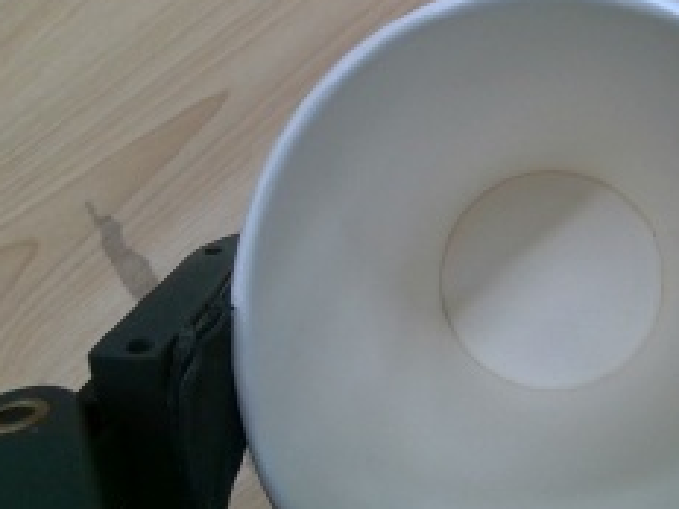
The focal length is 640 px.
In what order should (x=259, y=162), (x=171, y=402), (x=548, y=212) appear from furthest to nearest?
(x=259, y=162) → (x=548, y=212) → (x=171, y=402)

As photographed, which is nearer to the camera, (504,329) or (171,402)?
(171,402)

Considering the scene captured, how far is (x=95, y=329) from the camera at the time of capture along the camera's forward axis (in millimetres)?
197

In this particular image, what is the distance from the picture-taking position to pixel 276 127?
0.19 m

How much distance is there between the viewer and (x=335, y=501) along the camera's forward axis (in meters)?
0.08

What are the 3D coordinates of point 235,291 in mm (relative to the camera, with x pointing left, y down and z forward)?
(12, 4, 79)

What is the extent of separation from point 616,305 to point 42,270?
0.537ft

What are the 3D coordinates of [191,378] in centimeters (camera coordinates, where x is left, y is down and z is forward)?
(1.5, 1.3, 7.2)

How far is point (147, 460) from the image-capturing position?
0.239ft

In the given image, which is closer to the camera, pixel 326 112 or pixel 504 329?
pixel 326 112

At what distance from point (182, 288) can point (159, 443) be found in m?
0.02

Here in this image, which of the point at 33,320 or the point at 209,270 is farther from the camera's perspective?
the point at 33,320

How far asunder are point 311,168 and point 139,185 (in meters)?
0.13

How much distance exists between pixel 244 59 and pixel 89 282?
0.08m

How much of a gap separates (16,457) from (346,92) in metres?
0.05

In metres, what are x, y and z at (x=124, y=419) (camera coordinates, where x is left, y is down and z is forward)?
(0.022, 0.018, 0.072)

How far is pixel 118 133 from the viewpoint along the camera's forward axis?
0.673 feet

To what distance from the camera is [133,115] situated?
205 mm

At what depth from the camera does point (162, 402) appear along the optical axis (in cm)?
7.0

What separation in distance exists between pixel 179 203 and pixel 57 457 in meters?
0.14

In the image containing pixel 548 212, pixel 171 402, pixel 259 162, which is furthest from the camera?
pixel 259 162

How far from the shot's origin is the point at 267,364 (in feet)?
0.27

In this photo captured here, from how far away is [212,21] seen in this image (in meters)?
0.20
